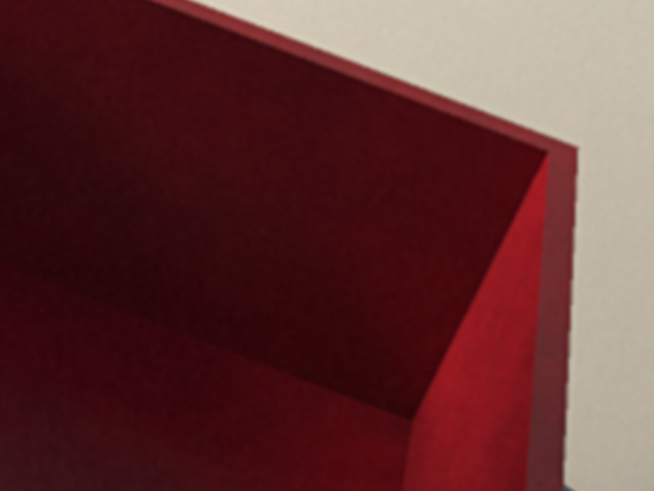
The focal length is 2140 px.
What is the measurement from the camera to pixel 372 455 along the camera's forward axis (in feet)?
3.384

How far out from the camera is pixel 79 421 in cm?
97.3

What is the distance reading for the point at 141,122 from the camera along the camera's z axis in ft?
3.259

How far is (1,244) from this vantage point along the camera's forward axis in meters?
1.039

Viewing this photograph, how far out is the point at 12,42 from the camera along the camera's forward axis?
3.212ft

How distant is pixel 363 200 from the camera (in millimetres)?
1001

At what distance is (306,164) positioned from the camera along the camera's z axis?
0.994 meters

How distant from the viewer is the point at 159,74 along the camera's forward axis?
979 mm

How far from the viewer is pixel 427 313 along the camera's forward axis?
1.029 meters
